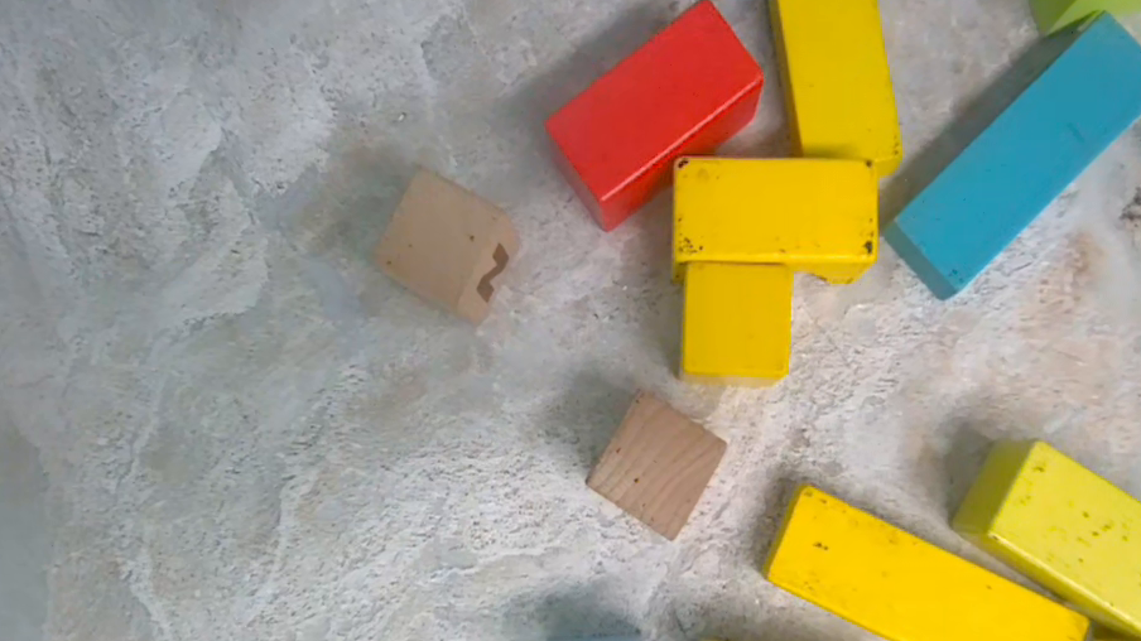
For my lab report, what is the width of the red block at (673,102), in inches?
1.2 in

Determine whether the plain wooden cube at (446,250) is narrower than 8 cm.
yes

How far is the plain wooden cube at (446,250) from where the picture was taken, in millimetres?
237 mm

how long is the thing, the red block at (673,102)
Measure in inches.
2.4 in

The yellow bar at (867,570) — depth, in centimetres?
24.5 cm

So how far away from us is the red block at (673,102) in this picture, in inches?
9.4 in

